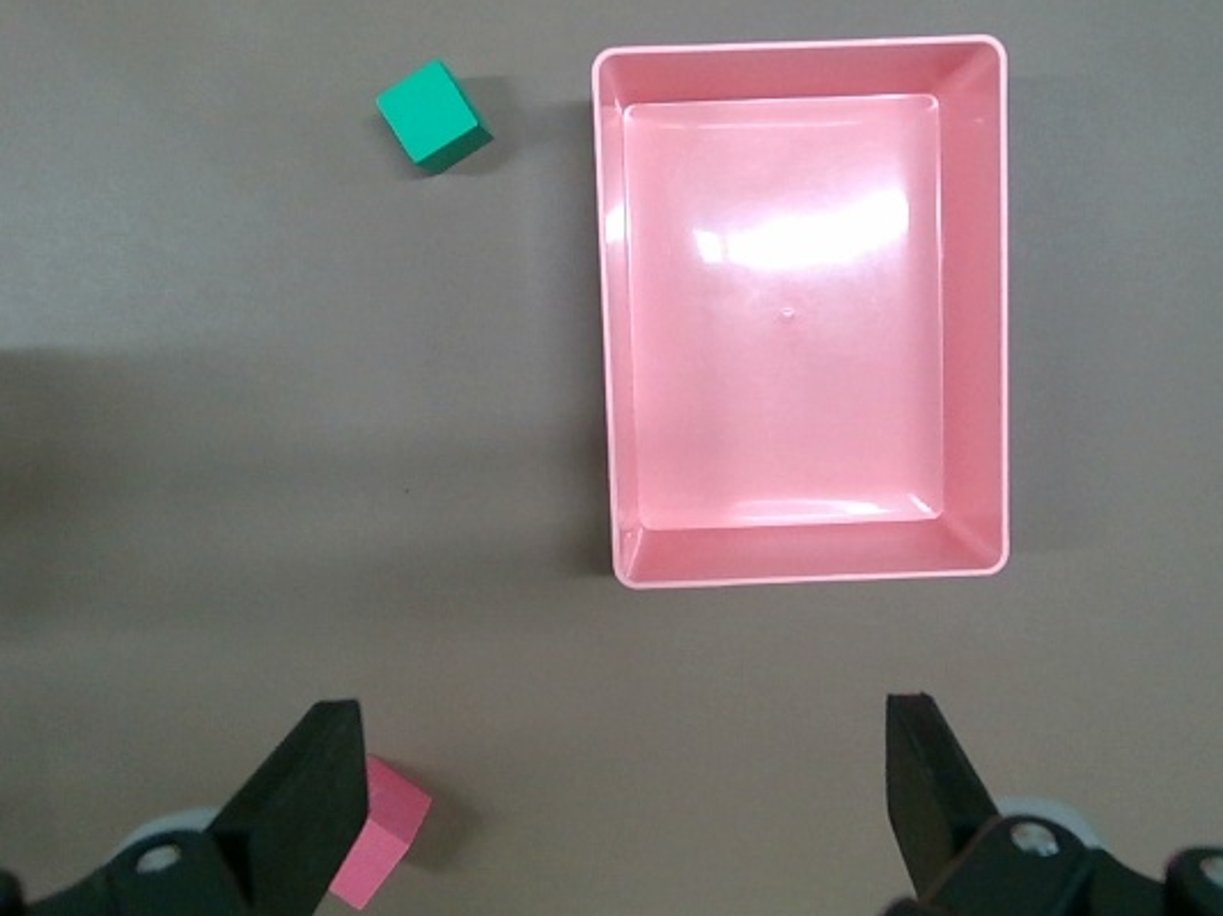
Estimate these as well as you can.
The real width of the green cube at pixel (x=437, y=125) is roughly 5.0cm.
